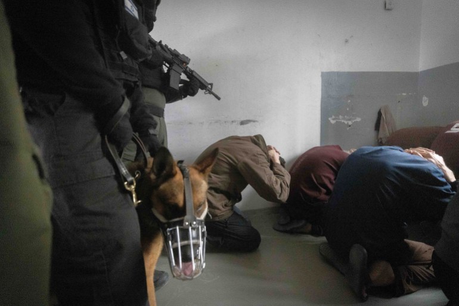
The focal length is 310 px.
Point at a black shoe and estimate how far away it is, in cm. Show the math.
Location: (357, 271)
Opposite edges: (356, 244), (362, 300)
Size in pixels = sqrt((362 - 356)^2 + (300 - 244)^2) = 56 px
True size: about 27.1 cm
Depth = focal length * true size / size in pixels = 310 * 27.1 / 56 = 150.0 cm
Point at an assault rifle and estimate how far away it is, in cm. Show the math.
Location: (180, 67)
Opposite edges: (148, 39), (219, 99)
Size in pixels = sqrt((219 - 148)^2 + (99 - 39)^2) = 93 px
True size: about 58.9 cm
Depth = focal length * true size / size in pixels = 310 * 58.9 / 93 = 196.3 cm
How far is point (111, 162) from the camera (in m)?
0.80
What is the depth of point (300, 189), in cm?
231.2
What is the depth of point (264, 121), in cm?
271.7
